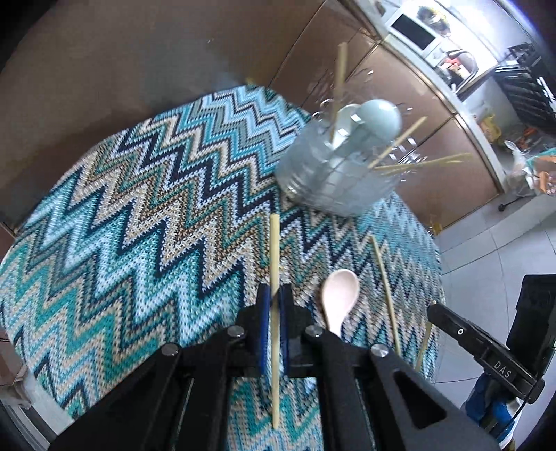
the spot at pixel (251, 346) vs the spot at pixel (98, 270) closest: The spot at pixel (251, 346)
the spot at pixel (451, 273) vs the spot at pixel (311, 358) closest: The spot at pixel (311, 358)
the spot at pixel (403, 275) vs the spot at pixel (299, 413) closest: The spot at pixel (299, 413)
the spot at pixel (206, 172) depth from viewpoint: 0.222 meters
the spot at pixel (251, 346) to the spot at pixel (206, 172) straight line: 0.196 meters
